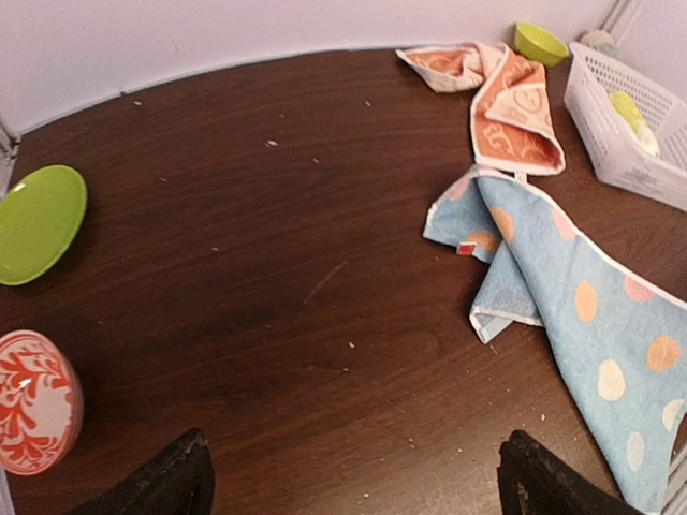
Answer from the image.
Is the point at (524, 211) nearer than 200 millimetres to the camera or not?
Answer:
no
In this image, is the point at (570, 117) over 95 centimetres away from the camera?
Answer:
no
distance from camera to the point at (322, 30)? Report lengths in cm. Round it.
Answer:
Its depth is about 47 centimetres.
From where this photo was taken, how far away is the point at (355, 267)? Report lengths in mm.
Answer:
It's about 330 millimetres away.
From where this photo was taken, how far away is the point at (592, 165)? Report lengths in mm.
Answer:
I'd say 453 millimetres.
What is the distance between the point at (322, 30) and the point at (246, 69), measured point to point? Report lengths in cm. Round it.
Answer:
roughly 14 centimetres
